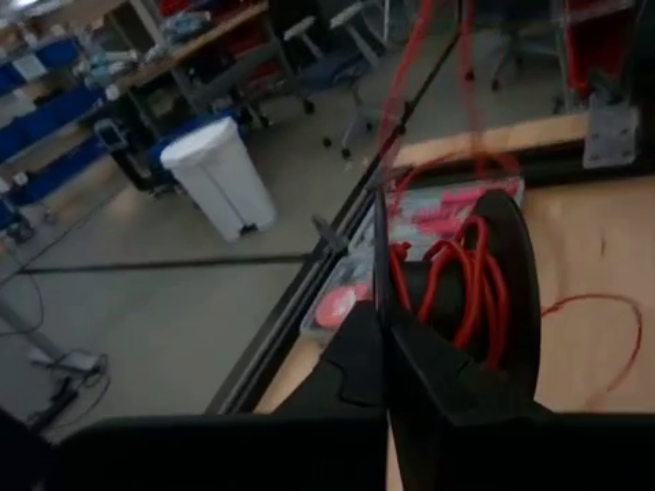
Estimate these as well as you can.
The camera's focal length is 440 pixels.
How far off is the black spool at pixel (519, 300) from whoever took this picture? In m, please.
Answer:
0.122 m.
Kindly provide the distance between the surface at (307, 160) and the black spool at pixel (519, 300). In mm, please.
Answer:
3187 mm.
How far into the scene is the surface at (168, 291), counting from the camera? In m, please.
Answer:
2.570 m.
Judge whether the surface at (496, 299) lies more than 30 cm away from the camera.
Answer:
No.
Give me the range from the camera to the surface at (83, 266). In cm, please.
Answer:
350.7 cm.
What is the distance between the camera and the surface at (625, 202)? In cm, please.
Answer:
44.3 cm.
